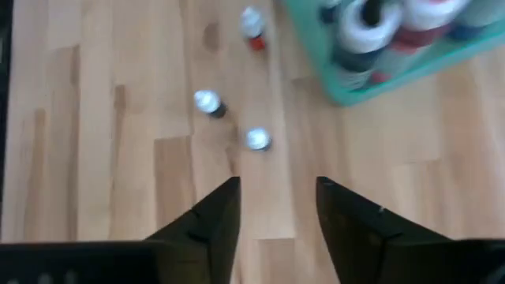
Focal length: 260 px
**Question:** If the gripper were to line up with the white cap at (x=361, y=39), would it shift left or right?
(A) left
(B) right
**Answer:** B

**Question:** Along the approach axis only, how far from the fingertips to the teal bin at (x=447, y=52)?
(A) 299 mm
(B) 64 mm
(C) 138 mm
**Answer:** C

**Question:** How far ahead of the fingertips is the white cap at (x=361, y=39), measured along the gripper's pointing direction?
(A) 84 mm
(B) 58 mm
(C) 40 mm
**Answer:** B

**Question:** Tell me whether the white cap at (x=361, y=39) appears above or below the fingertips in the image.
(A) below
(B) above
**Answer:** B

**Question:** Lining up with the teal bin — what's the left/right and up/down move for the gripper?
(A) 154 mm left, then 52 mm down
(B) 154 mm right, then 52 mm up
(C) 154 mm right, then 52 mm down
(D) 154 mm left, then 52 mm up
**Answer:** B

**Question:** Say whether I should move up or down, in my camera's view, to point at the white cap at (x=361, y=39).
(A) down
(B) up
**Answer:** B

